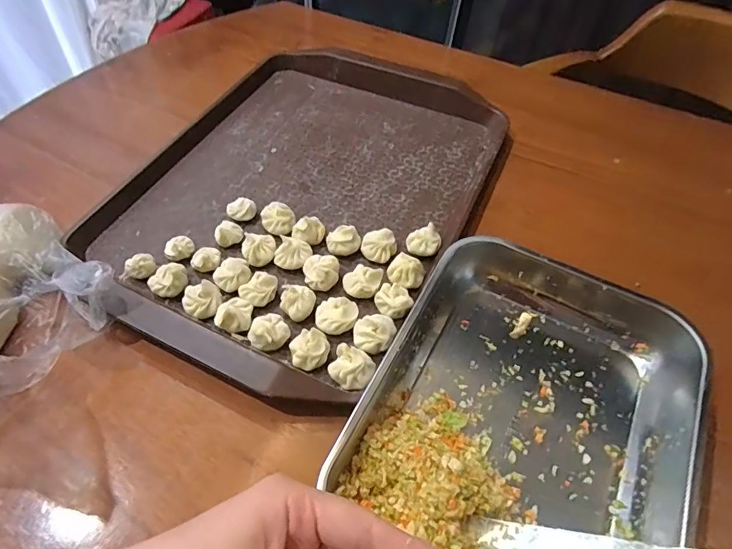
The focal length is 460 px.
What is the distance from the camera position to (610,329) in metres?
0.379

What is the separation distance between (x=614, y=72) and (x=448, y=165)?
2.265ft

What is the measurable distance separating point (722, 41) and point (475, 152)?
687mm

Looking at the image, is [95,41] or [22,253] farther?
[95,41]

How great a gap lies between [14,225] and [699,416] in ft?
1.614

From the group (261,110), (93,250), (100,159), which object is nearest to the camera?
(93,250)

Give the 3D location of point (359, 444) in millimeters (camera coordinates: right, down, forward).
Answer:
(-5, 106, 293)

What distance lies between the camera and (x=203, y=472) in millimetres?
290

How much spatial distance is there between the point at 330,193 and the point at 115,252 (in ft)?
0.667

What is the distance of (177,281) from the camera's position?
357 millimetres

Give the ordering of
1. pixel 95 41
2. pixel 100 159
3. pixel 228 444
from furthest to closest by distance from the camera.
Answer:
1. pixel 95 41
2. pixel 100 159
3. pixel 228 444

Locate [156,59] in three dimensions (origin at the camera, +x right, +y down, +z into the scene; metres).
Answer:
(-0.273, -0.281, 0.582)

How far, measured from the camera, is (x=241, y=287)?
363 mm

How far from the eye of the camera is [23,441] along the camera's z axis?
0.974 feet

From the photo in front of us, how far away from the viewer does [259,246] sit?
385mm

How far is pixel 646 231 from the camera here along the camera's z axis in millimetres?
481

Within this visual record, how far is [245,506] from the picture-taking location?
0.675 ft

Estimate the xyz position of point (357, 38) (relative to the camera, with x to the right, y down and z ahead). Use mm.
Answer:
(-14, -339, 670)

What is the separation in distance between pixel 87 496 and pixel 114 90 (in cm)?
44.8

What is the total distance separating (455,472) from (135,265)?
0.283m

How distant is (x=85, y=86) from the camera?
20.56 inches

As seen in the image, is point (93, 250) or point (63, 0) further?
point (63, 0)
